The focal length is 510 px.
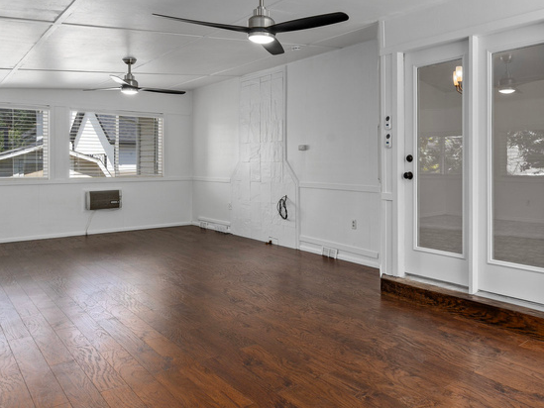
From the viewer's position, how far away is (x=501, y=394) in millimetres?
2642

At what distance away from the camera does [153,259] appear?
695 cm

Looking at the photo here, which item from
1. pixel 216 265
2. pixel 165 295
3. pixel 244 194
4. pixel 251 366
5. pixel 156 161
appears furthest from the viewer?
pixel 156 161

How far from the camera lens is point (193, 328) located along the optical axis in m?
4.08

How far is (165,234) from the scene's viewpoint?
9.31 m

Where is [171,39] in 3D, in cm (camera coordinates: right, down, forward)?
(-102, -175, 553)

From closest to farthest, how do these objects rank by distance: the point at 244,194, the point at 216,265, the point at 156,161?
1. the point at 216,265
2. the point at 244,194
3. the point at 156,161

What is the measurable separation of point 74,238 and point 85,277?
133 inches

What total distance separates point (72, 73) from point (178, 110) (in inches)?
117

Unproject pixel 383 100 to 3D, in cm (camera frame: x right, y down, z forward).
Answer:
(108, -100, 477)

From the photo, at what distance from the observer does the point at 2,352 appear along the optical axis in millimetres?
3850

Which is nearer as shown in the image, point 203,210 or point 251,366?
point 251,366

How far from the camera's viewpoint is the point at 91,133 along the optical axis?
9.62 metres

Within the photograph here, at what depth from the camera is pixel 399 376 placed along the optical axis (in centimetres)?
296

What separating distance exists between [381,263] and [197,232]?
5.09 meters

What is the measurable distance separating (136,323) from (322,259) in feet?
9.20

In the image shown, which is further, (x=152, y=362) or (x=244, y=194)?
(x=244, y=194)

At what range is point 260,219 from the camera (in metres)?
8.29

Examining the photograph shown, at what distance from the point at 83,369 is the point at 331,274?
286cm

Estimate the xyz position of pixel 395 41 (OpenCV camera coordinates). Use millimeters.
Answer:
(1170, -1544, 4630)

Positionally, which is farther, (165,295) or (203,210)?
(203,210)

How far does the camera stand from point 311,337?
12.2 ft

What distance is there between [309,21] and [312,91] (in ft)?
10.5
